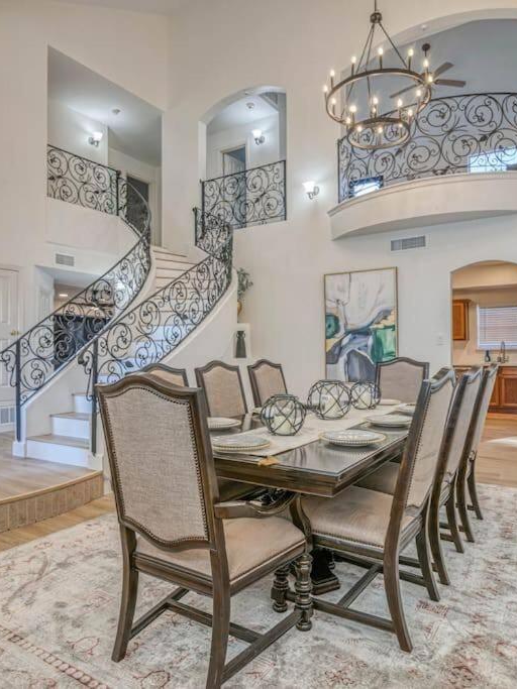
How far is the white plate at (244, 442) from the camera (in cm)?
213.7
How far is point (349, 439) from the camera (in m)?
2.201
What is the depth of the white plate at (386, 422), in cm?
267.2
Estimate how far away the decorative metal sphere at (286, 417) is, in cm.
243.0
